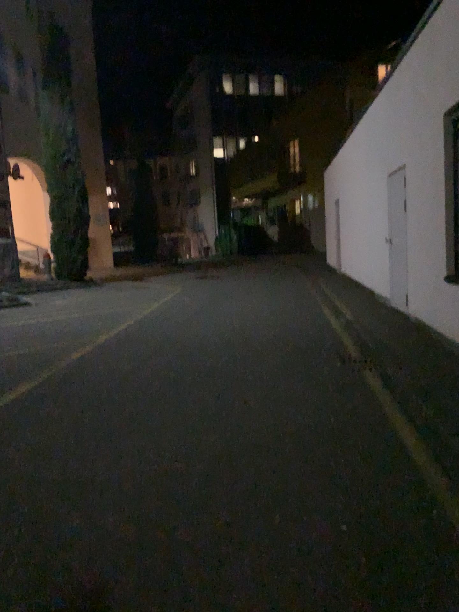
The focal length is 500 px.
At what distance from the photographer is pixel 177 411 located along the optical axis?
13.1 feet

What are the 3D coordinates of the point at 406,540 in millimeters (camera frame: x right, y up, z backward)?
(811, -1098, -2295)

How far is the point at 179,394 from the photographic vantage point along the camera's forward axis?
442 centimetres

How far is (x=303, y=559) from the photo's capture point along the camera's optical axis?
219cm

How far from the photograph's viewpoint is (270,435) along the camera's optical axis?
137 inches

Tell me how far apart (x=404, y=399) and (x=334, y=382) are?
68cm

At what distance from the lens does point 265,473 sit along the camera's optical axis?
2.95 m

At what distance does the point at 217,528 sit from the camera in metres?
2.42

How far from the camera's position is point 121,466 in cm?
309

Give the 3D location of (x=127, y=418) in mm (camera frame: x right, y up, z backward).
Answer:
(-783, -916, -3875)

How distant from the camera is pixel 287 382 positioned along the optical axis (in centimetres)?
466

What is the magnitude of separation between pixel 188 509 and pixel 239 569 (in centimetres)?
52

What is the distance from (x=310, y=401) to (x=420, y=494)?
1511mm

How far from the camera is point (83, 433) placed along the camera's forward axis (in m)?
3.62

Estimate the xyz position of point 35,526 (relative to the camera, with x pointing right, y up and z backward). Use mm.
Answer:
(-957, -1126, -2504)

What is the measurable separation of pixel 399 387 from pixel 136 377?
8.12 ft

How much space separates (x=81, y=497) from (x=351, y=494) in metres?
1.46
